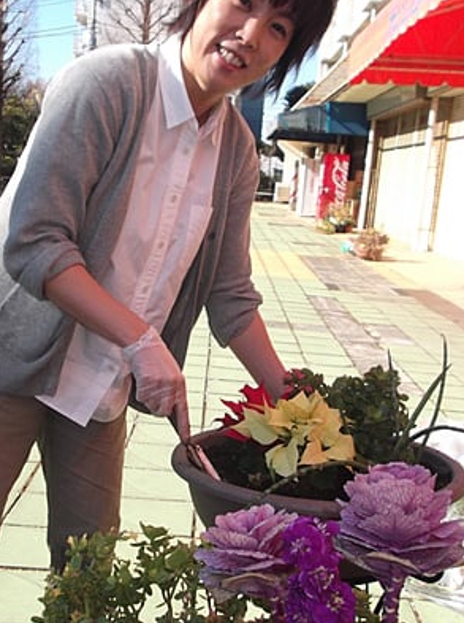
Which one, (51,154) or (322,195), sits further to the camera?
(322,195)

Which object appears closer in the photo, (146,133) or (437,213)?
(146,133)

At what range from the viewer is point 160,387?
1.28 metres

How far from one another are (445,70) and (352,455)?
10.0m

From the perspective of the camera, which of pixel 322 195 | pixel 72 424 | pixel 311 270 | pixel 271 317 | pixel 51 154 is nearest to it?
pixel 51 154

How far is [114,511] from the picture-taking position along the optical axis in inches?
70.3

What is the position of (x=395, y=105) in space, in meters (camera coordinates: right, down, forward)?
(3.47, -4.39, 19.66)

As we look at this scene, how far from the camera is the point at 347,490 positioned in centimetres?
100

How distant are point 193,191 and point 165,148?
104mm

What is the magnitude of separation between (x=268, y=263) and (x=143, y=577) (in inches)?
480

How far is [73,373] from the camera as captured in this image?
1.58 metres

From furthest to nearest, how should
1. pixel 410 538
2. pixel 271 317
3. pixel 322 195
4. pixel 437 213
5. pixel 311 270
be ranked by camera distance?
pixel 322 195
pixel 437 213
pixel 311 270
pixel 271 317
pixel 410 538

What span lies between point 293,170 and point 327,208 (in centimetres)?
1978

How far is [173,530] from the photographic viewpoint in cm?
324

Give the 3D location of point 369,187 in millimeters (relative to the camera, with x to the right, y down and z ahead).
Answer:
(3589, -3212, 23833)

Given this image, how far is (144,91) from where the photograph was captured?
59.3 inches

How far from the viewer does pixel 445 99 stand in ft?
54.8

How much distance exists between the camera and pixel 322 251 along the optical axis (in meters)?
16.5

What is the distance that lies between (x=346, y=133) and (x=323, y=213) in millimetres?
2160

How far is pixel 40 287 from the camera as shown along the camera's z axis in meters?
1.34

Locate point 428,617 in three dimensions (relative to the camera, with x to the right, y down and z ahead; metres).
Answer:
(0.61, 0.96, 2.76)

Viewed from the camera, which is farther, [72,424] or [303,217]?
[303,217]

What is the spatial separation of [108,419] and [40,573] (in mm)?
1350
